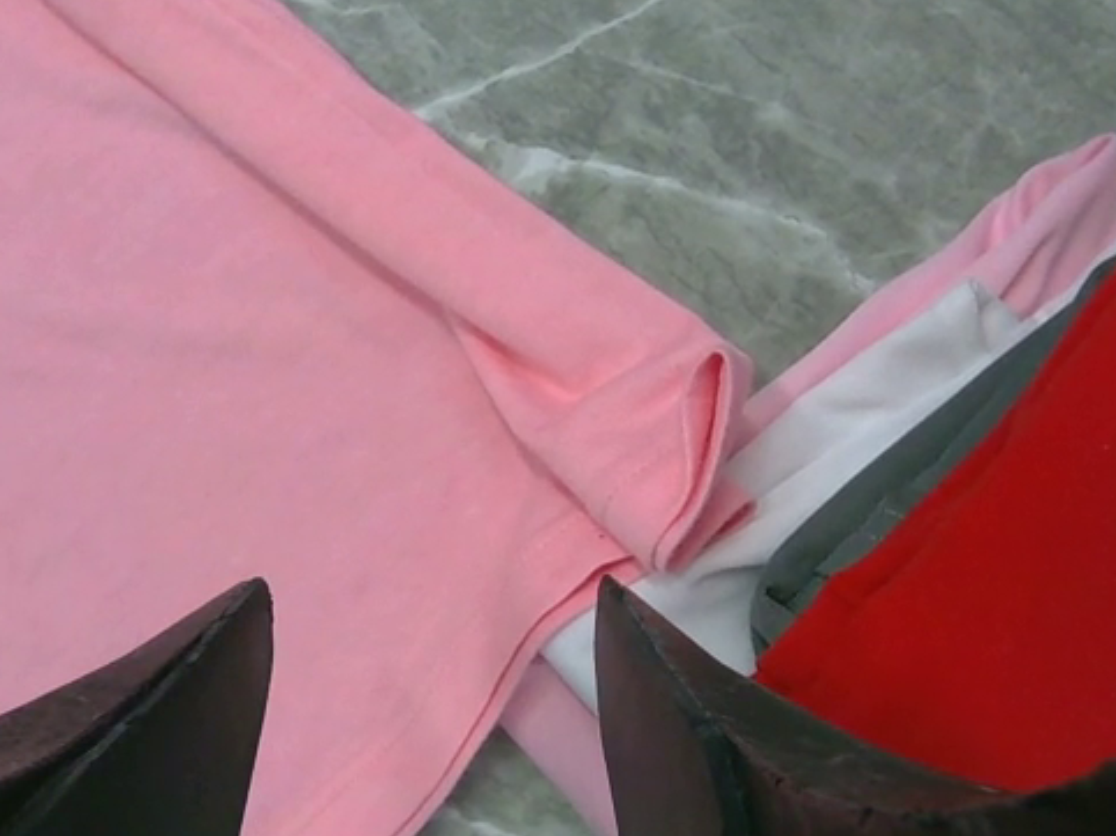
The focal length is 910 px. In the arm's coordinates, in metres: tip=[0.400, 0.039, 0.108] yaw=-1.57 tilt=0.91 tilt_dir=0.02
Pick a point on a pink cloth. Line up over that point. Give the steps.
Pink cloth: at (109, 318)
Going straight down, the gripper lands at: (451, 575)
Gap right in the image ≈ -0.094 m
Gap up in the image ≈ 0.069 m
Image right, in the arm's axes = (cos(yaw), sin(yaw)) = (cos(-1.57), sin(-1.57)) = (0.001, -1.000)
Image up, in the arm's axes = (-sin(yaw), cos(yaw)) = (1.000, 0.001)
Move = gap right * image right + gap up * image up = -0.094 * (0.001, -1.000) + 0.069 * (1.000, 0.001) = (0.069, 0.094) m
Target = tip + move = (0.400, 0.039) + (0.069, 0.094) = (0.469, 0.133) m
Distance to move = sqrt(0.069^2 + 0.094^2) = 0.117 m
Lined up already (within 0.02 m)? 0.117 >= 0.02, so no
